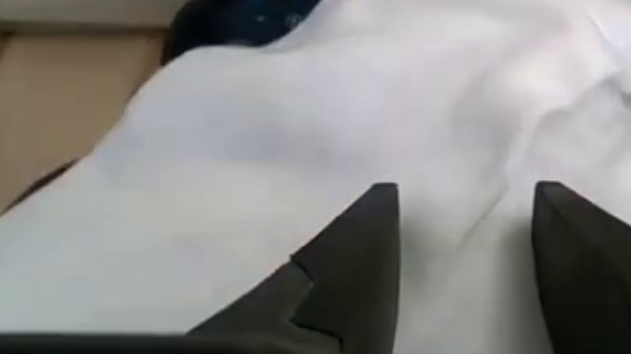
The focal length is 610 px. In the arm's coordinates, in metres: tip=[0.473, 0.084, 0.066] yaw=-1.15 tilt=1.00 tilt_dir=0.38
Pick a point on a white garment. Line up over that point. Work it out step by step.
White garment: pixel (417, 168)
Going straight down, the gripper lands at: (454, 223)
Error right in the picture ≈ -0.007 m
Error up in the picture ≈ 0.013 m
Picture right, in the arm's axes = (cos(yaw), sin(yaw)) = (cos(-1.15), sin(-1.15)) = (0.408, -0.913)
Picture up, in the arm's axes = (-sin(yaw), cos(yaw)) = (0.913, 0.408)
Move = error right × picture right + error up × picture up = -0.007 × (0.408, -0.913) + 0.013 × (0.913, 0.408) = (0.009, 0.012) m
Goal = tip + move = (0.473, 0.084) + (0.009, 0.012) = (0.482, 0.096) m
Distance to move = √(0.009² + 0.012²) = 0.015 m
Lined up to begin with (within 0.02 m)? 0.015 < 0.02, so yes
